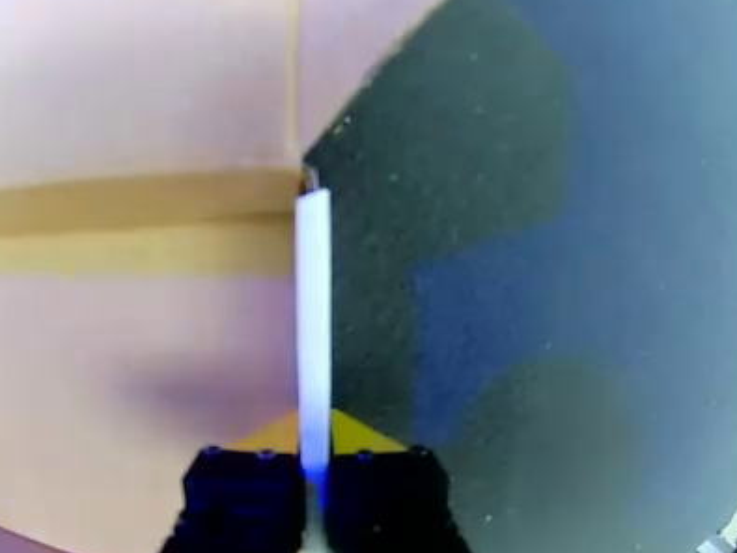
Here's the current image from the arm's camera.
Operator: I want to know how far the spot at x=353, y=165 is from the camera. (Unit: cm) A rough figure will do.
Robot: 10 centimetres
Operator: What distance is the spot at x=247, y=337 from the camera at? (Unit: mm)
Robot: 101 millimetres
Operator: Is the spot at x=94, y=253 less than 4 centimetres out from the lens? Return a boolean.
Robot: false
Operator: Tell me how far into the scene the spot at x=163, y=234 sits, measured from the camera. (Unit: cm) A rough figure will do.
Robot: 9 centimetres
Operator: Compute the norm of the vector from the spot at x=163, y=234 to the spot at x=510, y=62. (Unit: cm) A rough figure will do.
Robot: 12 centimetres
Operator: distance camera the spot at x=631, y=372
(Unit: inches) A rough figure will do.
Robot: 5 inches
